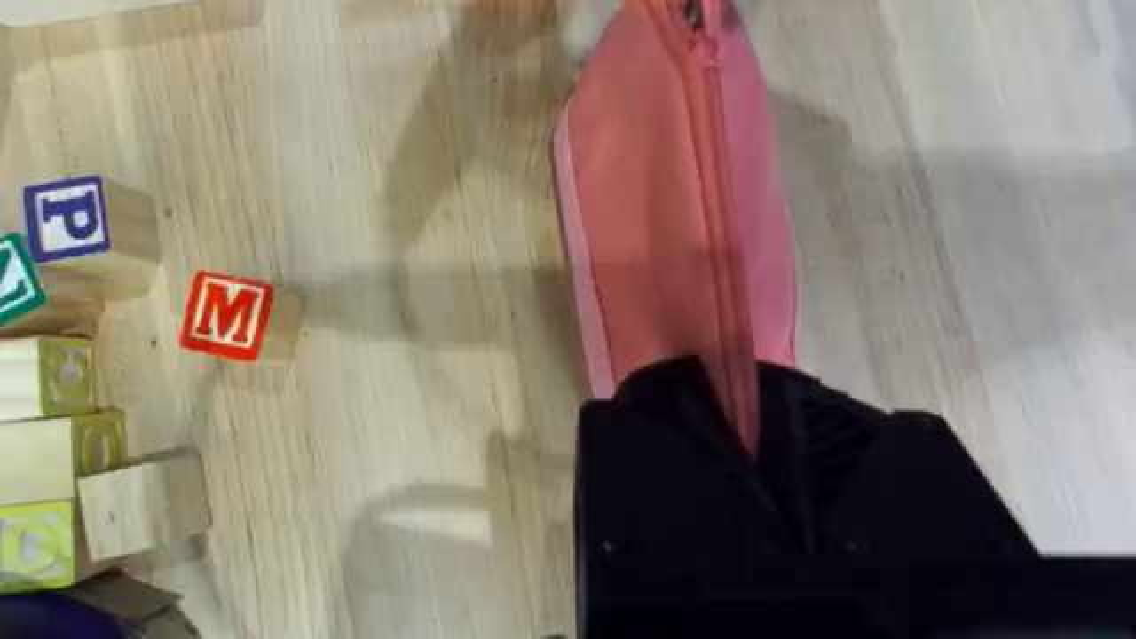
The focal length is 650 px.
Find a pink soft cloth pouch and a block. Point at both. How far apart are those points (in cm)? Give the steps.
Pink soft cloth pouch: at (668, 180), depth ≈ 18.8 cm
Block: at (242, 320), depth ≈ 23.5 cm
Difference across the image ≈ 15.3 cm
Depth difference = 23.5 - 18.8 = 4.7 cm
Straight-line distance = √(difference across the image² + depth difference²) = √(15.3² + 4.7²) = 16.0 cm
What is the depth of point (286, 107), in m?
0.272
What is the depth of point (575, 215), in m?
0.257
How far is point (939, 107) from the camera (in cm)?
27.7
